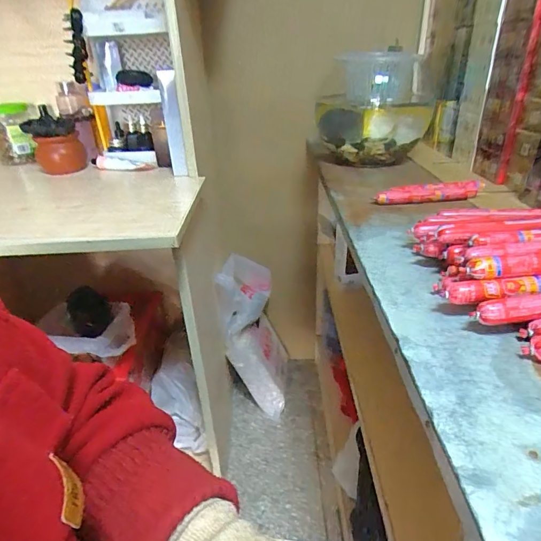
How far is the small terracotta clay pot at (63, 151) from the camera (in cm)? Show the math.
Edge pixels: (34, 154), (86, 154)
Actual size: about 11.5 cm
Apparent size = 86 - 34 = 52 px
Focal length: about 390 px
Distance from the camera = focal length * actual size / apparent size = 390 * 11.5 / 52 = 86.2 cm
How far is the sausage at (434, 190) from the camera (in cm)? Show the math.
Edge pixels: (374, 198), (480, 189)
Actual size: about 16.4 cm
Apparent size = sqrt((480 - 374)^2 + (198 - 189)^2) = 106 px
Distance from the camera = focal length * actual size / apparent size = 390 * 16.4 / 106 = 60.3 cm
